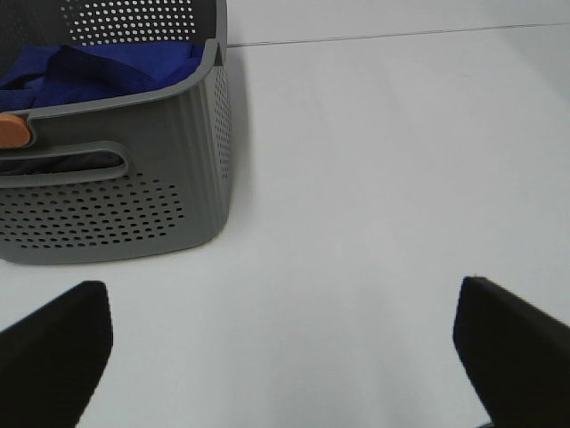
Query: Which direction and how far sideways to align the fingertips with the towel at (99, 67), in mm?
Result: It's 184 mm to the left.
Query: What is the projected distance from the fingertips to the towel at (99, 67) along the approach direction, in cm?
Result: 37.5 cm from the fingertips.
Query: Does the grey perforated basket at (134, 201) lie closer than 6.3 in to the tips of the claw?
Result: No.
